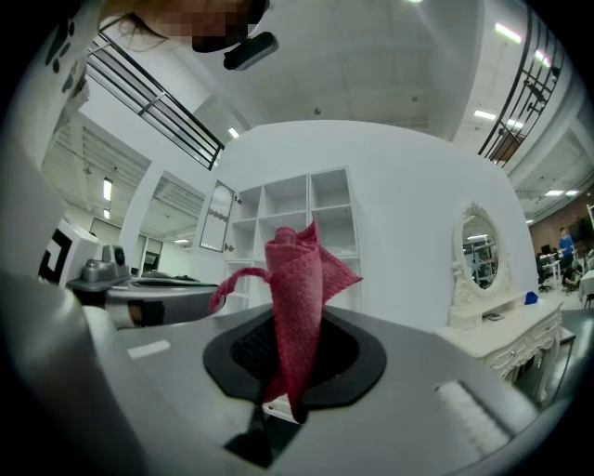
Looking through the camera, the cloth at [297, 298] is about 7.7cm away.
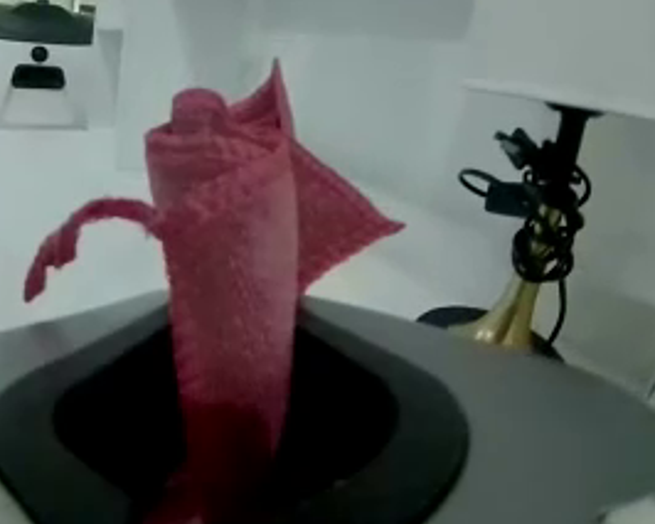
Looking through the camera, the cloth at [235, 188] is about 8.2cm away.
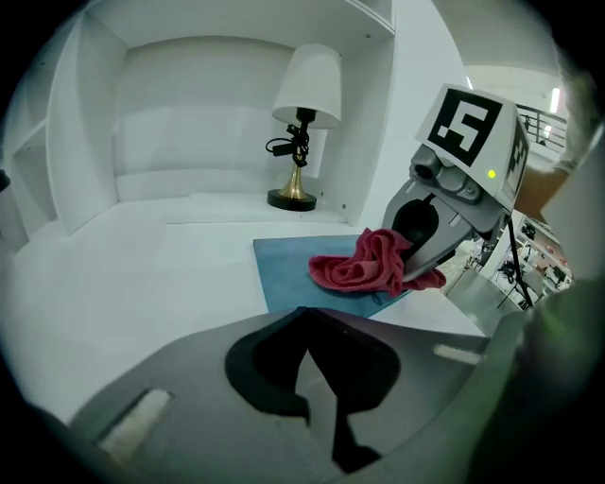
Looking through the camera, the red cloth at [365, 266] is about 12.1cm away.
